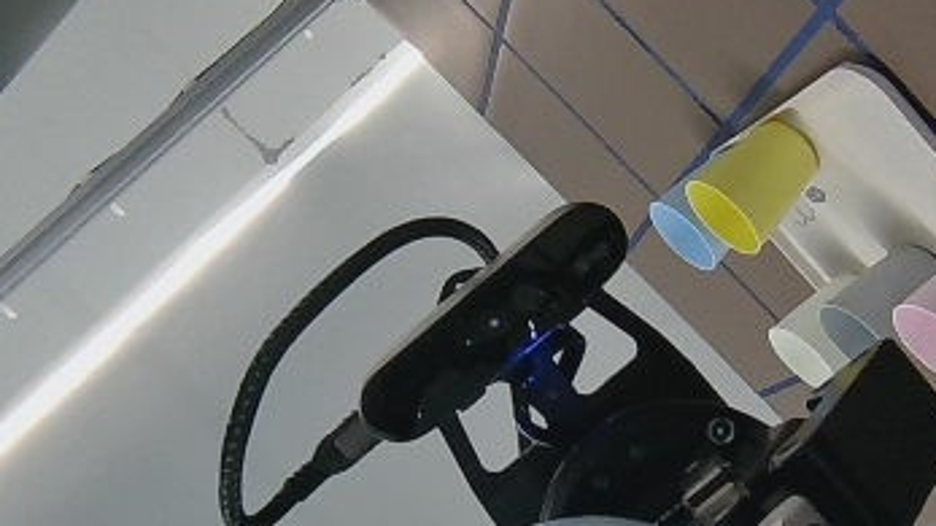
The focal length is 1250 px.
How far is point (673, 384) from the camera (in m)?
0.336
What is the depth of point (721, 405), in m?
0.321
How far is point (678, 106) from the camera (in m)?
1.086
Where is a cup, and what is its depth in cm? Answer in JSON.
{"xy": [748, 184], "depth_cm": 95.8}
